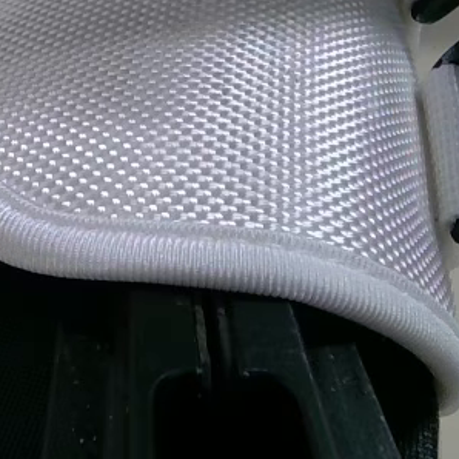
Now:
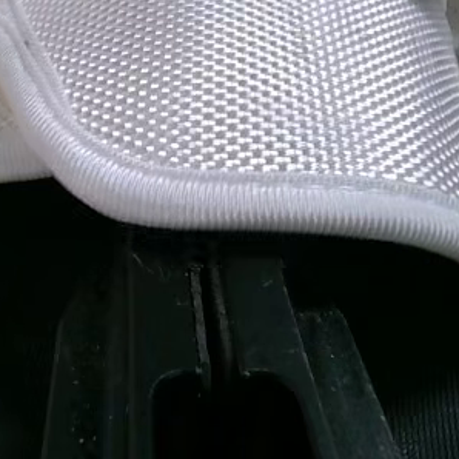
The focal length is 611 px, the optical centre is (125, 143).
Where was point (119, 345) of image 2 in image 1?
on the gripper
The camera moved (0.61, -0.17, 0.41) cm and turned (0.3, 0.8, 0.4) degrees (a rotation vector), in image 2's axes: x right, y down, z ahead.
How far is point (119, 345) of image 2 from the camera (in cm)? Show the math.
Same point in image 1: it moves with the camera, so can't triangulate
Depth ≈ 6.1 cm
